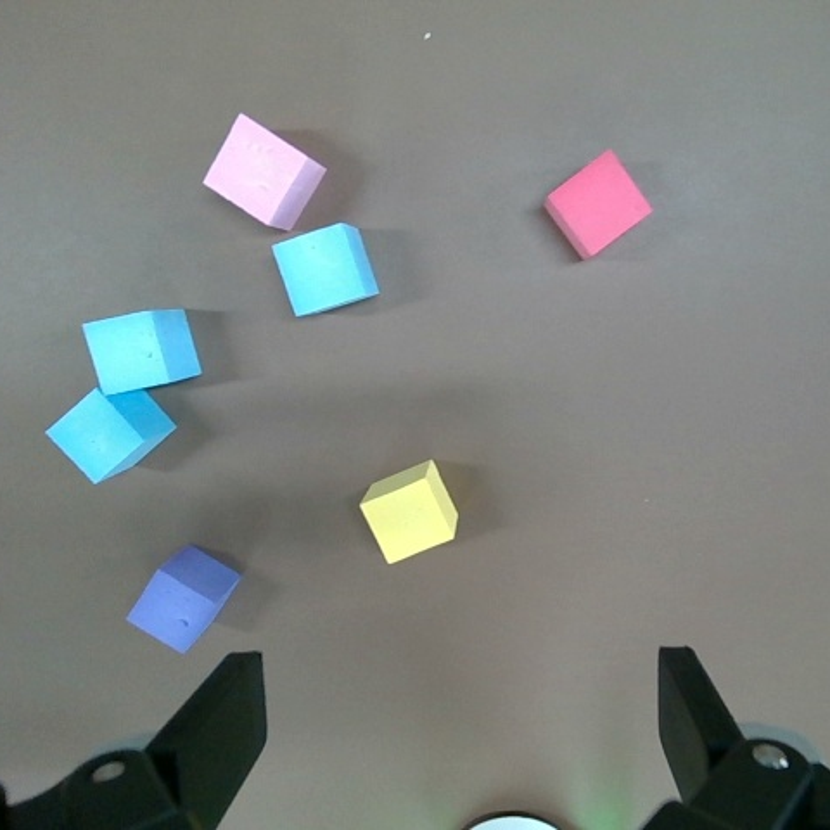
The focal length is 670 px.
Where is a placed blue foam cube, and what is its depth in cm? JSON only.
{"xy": [184, 597], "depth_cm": 58.5}
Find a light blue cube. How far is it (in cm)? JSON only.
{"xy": [142, 350], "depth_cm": 54.6}
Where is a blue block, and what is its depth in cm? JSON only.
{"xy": [108, 431], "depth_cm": 55.8}
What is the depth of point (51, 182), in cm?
57.7
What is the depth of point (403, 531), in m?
0.572
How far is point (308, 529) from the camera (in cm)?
63.7
